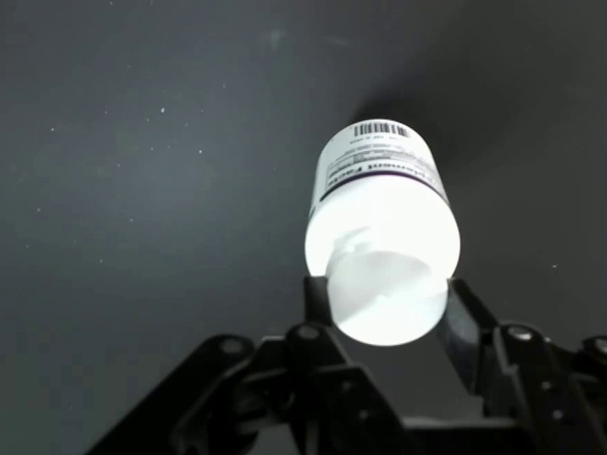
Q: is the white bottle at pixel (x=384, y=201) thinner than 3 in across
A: Yep.
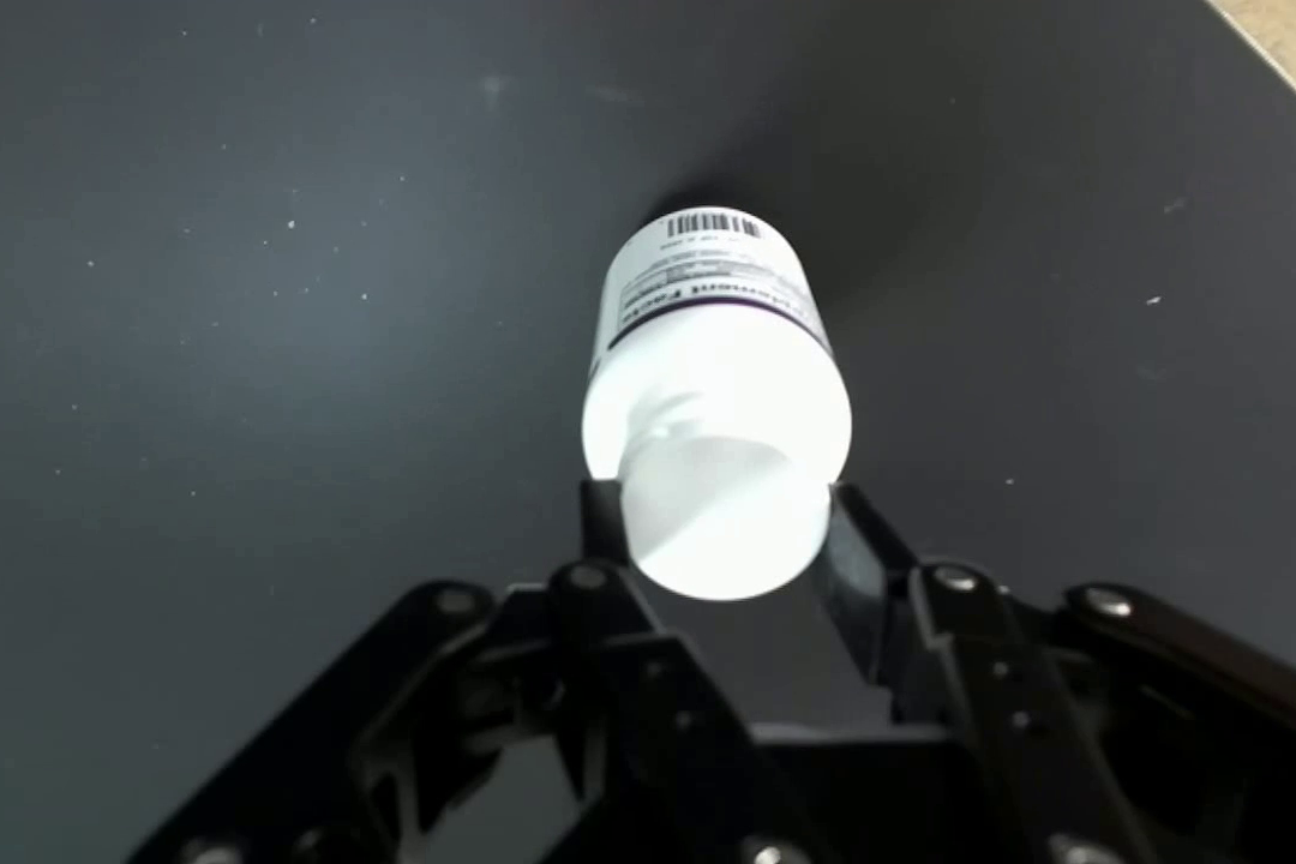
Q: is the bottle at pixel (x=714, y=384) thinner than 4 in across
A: Yep.
